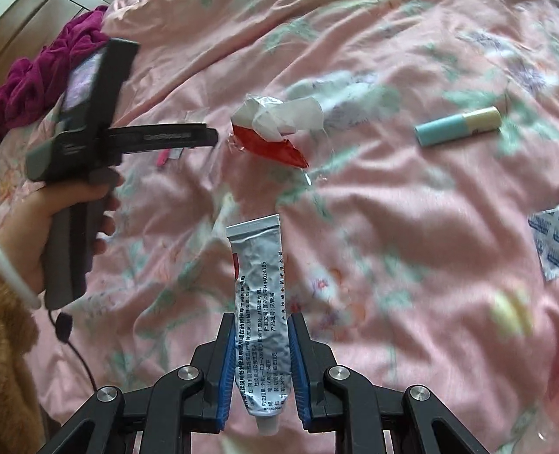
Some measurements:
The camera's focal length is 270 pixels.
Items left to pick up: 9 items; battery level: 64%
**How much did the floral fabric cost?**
The photo can't show what the fabric cost, so I can't tell.

**The crumpled tube at (263, 316) is how far from the spot at pixel (65, 221), in inches?**
6.1 inches

**Which is at less depth: the crumpled tube at (263, 316) or the spot at pixel (110, 112)?**
the crumpled tube at (263, 316)

**Check which of the spot at pixel (260, 186) and the spot at pixel (299, 440) is farther from the camera.**
the spot at pixel (260, 186)

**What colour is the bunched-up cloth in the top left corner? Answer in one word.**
Purple

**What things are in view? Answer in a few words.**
Gripper jaws, a silvery tube, a crumpled wrapper, a small cylinder, a hand holding a black device, bunched cloth, patterned fabric

**How far away does the spot at pixel (450, 358) sit from the point where this was shot, in inches?**
4.8 inches

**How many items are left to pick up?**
There are 9 items left to pick up.

